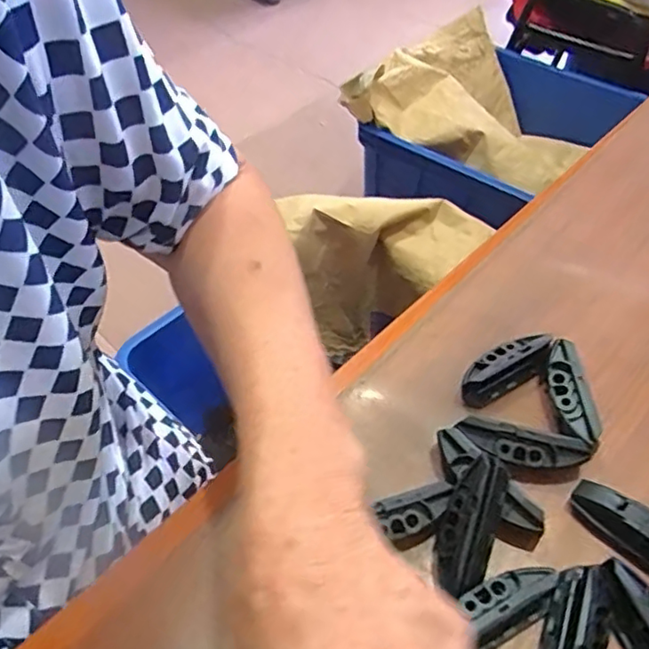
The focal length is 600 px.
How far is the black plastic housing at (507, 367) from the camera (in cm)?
37.0
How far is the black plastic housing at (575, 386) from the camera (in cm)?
35.6
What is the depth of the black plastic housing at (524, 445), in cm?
33.2
